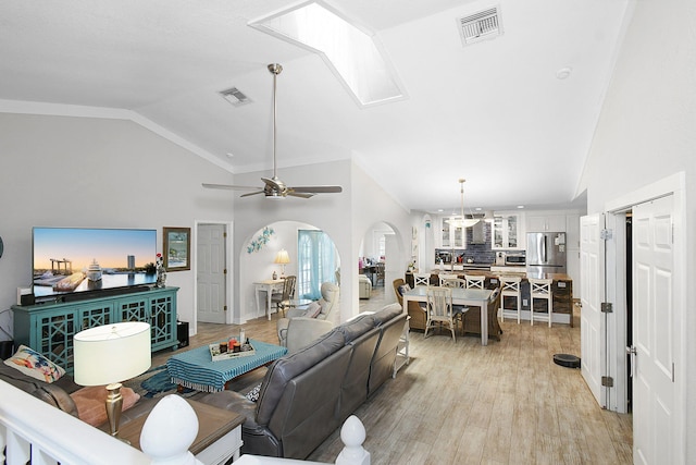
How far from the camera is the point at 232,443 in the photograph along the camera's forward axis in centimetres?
188

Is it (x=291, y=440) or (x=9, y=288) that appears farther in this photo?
(x=9, y=288)

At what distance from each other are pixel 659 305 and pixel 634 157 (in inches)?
45.1

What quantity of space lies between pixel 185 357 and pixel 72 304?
1.74 meters

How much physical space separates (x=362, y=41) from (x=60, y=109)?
4.02 m

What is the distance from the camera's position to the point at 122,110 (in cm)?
526

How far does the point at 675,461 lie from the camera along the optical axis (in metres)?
1.90

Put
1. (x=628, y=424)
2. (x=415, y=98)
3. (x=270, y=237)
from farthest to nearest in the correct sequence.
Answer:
(x=270, y=237)
(x=415, y=98)
(x=628, y=424)

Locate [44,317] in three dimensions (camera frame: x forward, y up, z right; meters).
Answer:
(4.09, -0.96, -3.45)

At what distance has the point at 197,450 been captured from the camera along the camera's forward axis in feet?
5.25

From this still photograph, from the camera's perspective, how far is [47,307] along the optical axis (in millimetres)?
4105

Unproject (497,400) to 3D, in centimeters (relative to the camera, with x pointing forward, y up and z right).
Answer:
(378, -176, 157)

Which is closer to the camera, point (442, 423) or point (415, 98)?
point (442, 423)

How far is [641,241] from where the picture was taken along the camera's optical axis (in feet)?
8.31

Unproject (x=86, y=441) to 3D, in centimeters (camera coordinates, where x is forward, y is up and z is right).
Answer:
(81, -47, -59)

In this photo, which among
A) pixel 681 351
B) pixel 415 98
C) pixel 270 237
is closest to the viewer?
pixel 681 351

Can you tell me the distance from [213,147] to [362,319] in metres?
4.43

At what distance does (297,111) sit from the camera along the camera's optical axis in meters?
4.78

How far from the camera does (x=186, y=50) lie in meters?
3.42

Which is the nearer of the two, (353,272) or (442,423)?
(442,423)

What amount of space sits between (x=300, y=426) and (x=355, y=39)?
3920mm

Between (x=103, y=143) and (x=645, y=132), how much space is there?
6.16m

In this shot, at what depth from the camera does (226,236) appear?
714 centimetres
